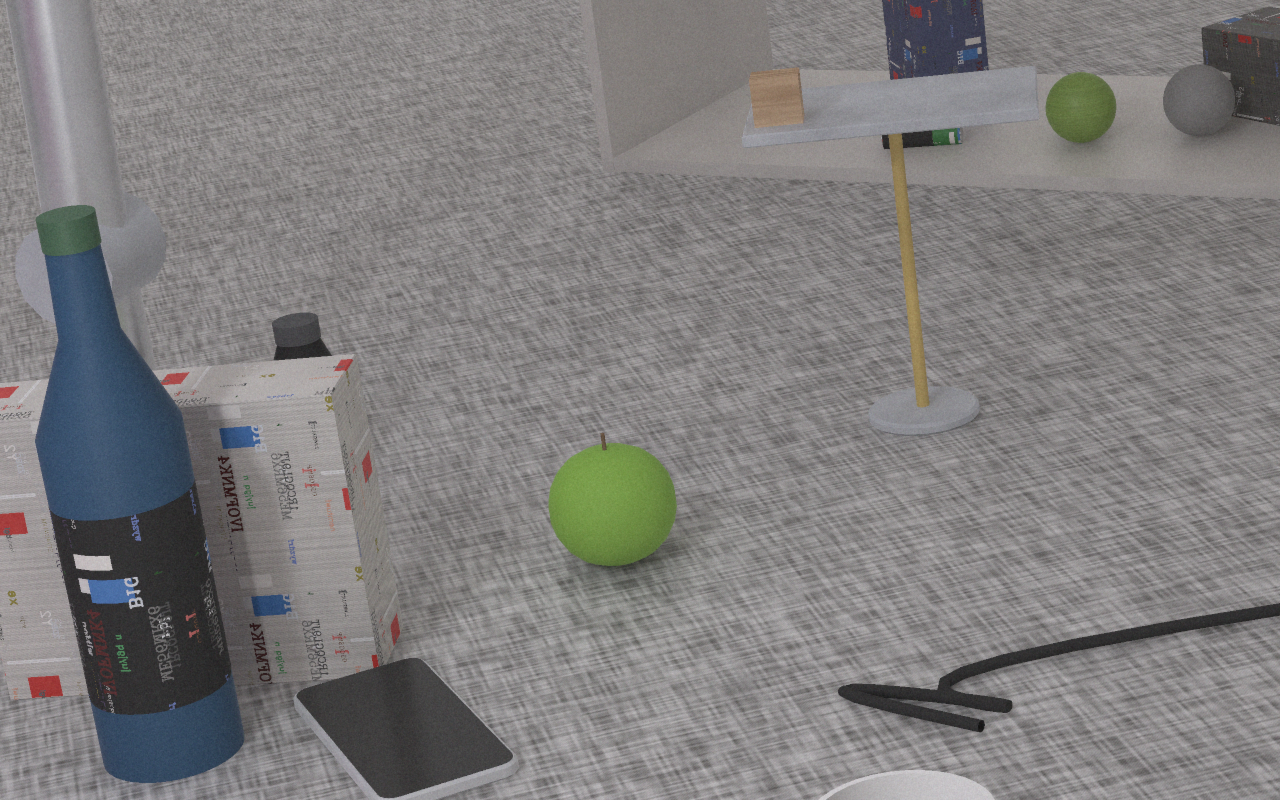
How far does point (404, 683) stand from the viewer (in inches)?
64.20

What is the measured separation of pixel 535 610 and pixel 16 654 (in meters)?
0.29

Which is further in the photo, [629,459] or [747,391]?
[747,391]

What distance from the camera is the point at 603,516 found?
1.73m

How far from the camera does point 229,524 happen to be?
1.64 meters

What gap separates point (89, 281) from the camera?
4.943 feet

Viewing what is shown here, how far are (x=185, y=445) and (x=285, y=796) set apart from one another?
0.19 meters

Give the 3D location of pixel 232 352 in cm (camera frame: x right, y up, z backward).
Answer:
(-30.4, 3.5, -224.1)

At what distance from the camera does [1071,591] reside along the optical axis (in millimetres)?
1650

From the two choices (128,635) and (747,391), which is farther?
(747,391)

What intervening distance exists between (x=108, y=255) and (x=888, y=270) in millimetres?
624

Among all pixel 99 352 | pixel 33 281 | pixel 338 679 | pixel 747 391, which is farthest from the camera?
pixel 747 391

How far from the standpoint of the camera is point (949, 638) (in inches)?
63.54

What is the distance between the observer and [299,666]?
166.6 centimetres

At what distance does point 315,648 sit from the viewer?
1.66m

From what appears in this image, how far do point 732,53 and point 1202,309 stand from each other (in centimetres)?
77.9

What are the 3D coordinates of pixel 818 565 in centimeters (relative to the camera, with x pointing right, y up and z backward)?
(10.3, -9.5, -172.8)
